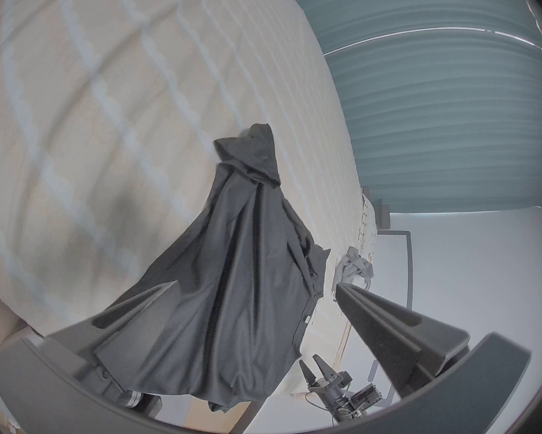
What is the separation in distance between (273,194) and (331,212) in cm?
39.9

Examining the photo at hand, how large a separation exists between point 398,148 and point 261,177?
5.449 ft

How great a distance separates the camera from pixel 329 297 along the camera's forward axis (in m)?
0.629

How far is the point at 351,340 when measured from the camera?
1016 mm

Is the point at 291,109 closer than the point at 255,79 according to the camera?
No

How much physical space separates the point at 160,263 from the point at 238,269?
0.351ft

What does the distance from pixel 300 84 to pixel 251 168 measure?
41.4cm

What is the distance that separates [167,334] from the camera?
14.1 cm

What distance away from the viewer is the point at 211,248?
0.571 feet

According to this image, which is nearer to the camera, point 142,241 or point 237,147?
point 142,241

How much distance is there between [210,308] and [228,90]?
0.974 feet

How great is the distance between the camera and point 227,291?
19.8 centimetres

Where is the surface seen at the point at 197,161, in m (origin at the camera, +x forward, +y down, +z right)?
(0.171, -0.061, -0.081)

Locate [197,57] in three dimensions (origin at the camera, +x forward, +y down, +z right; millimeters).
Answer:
(151, -205, -92)

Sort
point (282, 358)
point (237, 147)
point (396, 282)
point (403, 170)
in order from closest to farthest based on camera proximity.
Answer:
point (237, 147) < point (282, 358) < point (396, 282) < point (403, 170)

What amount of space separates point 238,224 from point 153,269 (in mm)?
116

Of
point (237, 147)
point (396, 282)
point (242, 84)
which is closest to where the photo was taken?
point (237, 147)

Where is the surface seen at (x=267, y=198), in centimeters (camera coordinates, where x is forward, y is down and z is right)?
(25.1, -2.8, -0.5)

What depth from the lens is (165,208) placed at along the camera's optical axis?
0.145 metres

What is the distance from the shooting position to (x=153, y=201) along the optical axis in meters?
0.135

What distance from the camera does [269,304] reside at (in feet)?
0.928

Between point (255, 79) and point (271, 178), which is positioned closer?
point (271, 178)

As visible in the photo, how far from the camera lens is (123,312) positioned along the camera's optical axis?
0.052m
